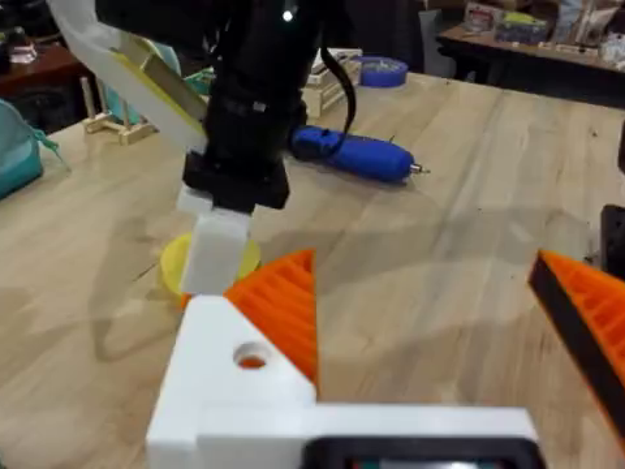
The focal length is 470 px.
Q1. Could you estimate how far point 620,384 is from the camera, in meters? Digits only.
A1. 0.150

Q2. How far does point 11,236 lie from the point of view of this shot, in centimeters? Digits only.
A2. 46.7

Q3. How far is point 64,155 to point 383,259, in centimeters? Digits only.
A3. 43.5

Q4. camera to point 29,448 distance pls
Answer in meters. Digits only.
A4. 0.293

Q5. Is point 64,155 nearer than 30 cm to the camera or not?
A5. nope

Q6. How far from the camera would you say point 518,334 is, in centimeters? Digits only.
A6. 38.7

